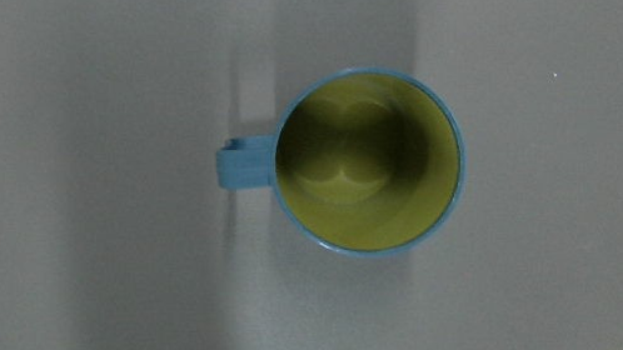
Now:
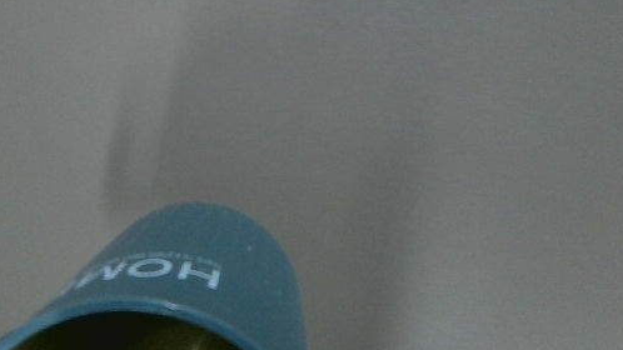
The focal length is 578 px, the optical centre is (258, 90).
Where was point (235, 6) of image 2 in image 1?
out of view
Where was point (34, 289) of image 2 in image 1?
out of view
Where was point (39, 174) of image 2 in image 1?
out of view
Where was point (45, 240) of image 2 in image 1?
out of view
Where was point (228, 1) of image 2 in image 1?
out of view
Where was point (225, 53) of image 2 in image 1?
out of view
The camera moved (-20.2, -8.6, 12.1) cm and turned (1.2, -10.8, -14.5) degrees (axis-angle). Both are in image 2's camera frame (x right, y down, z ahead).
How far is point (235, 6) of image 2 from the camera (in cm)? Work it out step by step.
In image 1: out of view, so can't triangulate
Depth ≈ 28.0 cm
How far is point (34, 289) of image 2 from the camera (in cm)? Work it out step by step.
In image 1: out of view, so can't triangulate
Depth ≈ 29.5 cm
